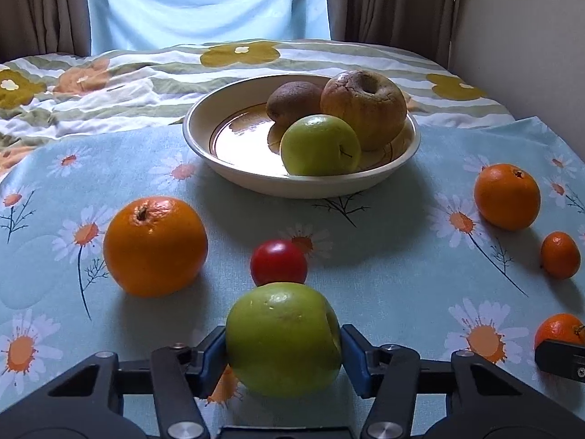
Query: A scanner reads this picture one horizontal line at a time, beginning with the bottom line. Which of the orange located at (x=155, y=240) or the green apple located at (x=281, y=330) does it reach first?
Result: the green apple
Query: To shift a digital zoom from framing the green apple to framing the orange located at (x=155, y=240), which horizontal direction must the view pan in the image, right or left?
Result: left
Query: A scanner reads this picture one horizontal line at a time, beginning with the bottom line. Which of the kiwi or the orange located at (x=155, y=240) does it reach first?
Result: the orange
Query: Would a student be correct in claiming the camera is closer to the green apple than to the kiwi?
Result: yes
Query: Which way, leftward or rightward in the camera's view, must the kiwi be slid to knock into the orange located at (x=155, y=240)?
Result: leftward
